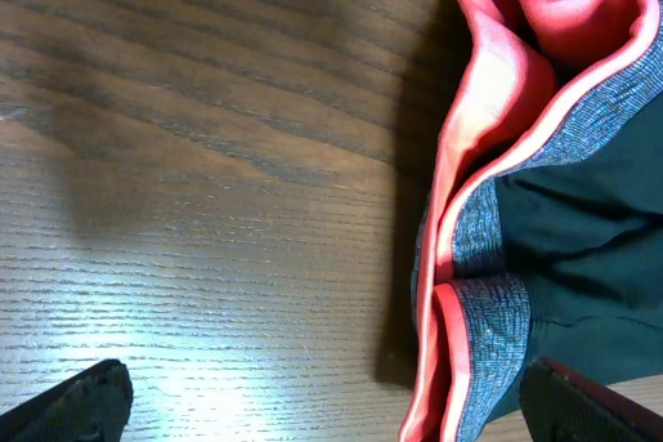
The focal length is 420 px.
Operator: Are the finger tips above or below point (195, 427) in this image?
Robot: above
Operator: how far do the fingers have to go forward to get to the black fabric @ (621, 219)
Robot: 14 cm
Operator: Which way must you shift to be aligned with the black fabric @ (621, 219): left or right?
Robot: right
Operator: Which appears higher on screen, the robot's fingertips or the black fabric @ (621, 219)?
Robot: the black fabric @ (621, 219)
